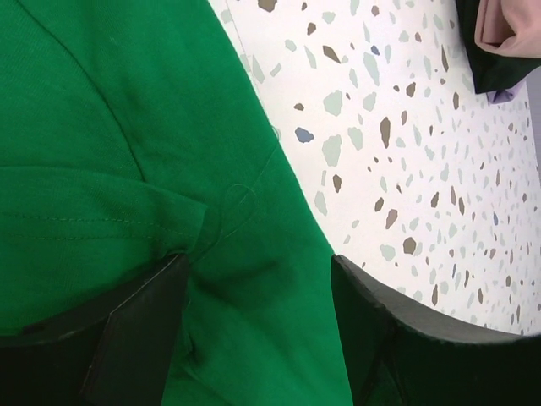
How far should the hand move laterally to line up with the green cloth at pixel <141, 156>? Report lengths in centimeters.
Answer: Left 4.7 centimeters
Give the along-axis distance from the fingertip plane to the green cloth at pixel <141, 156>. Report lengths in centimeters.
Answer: ~2.4 centimeters
